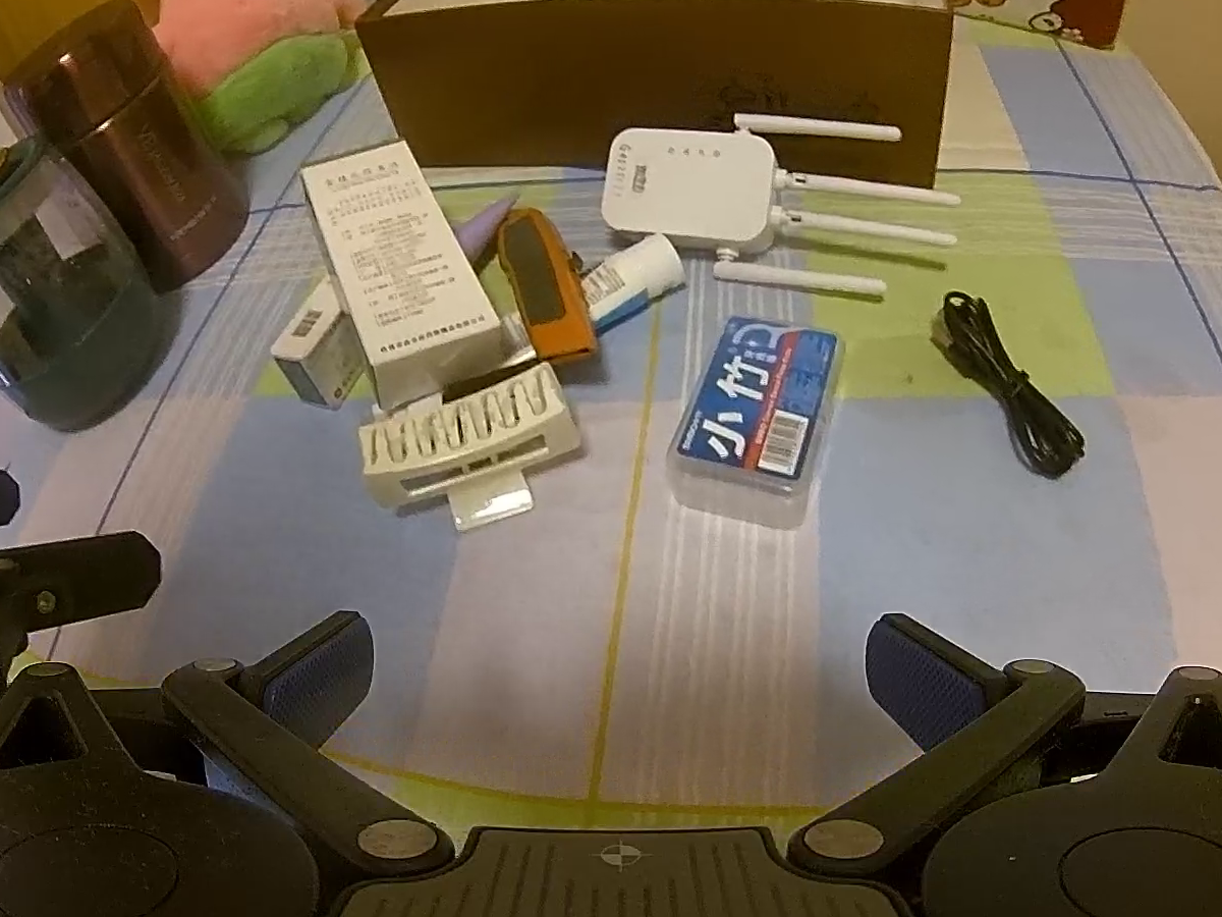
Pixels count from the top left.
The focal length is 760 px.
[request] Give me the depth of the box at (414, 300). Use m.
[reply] About 0.32 meters
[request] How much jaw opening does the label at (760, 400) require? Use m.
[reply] About 0.05 meters
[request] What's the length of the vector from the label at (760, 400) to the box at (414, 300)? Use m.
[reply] About 0.15 meters
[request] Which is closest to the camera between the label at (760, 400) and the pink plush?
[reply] The label
